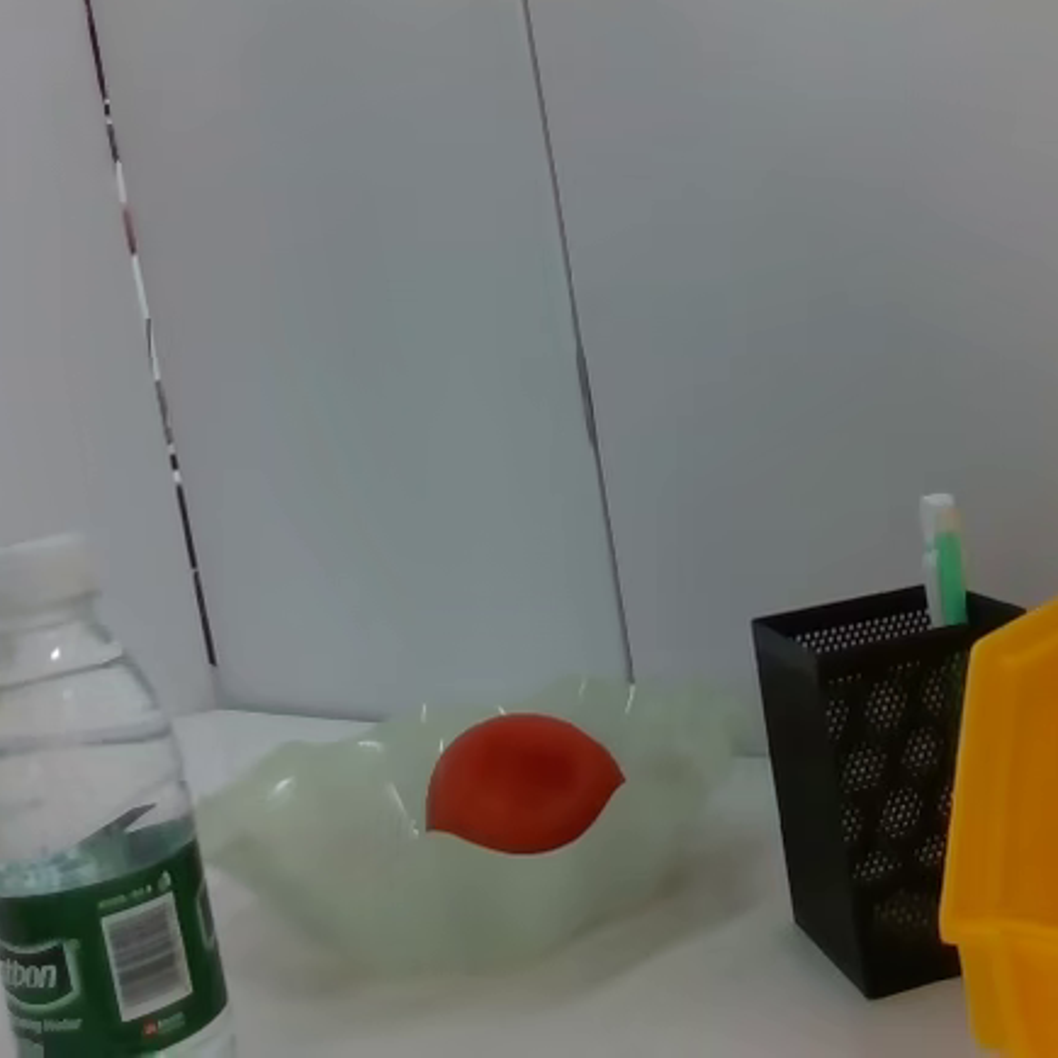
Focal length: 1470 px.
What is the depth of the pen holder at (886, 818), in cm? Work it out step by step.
True span: about 13.1 cm
Opposite edges: (883, 593), (938, 981)
Span in the image = sqrt((938 - 883)^2 + (981 - 593)^2) = 392 px
Depth = focal length * true span / span in the image = 1470 * 13.1 / 392 = 49.1 cm
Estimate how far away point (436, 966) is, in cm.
51.8
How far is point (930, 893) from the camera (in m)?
0.458
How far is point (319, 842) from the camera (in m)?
0.612
